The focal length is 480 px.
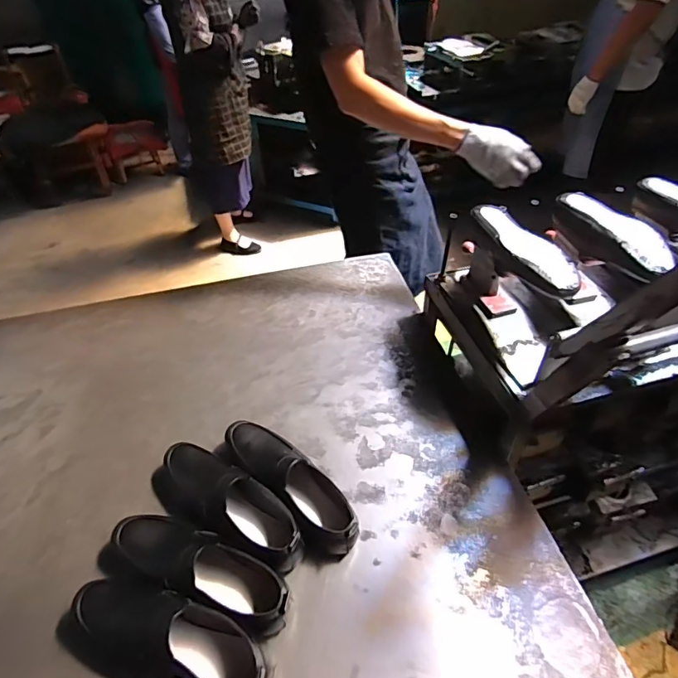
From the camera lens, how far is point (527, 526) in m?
0.780

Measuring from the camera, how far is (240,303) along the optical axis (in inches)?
46.08

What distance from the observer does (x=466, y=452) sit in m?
0.878

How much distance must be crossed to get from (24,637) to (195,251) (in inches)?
83.46

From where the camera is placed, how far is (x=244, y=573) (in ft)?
2.278

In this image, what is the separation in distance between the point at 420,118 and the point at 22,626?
112.4 cm

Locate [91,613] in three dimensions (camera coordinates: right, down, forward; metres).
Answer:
(-0.339, 0.373, 0.660)

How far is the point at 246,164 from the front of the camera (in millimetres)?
2366

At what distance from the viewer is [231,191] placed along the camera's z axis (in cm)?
238.0

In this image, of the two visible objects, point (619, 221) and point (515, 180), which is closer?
point (619, 221)

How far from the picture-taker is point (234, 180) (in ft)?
7.725

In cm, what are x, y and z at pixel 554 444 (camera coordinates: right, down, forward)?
(44.1, 21.4, 99.5)

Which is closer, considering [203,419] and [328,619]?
[328,619]

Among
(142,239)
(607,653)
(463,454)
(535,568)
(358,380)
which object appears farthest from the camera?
(142,239)

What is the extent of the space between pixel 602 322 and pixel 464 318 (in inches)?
15.09

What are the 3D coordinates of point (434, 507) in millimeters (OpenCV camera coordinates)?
(157, 276, 800)

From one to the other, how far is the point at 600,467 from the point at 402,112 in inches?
33.67

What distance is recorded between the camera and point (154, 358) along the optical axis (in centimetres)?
102.7

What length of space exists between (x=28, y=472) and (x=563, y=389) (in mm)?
909

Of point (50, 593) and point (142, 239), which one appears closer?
point (50, 593)

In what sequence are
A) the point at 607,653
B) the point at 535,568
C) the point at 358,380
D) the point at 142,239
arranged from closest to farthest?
the point at 607,653 < the point at 535,568 < the point at 358,380 < the point at 142,239

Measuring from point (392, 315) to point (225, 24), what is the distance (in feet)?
5.298

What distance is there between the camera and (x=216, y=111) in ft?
6.914
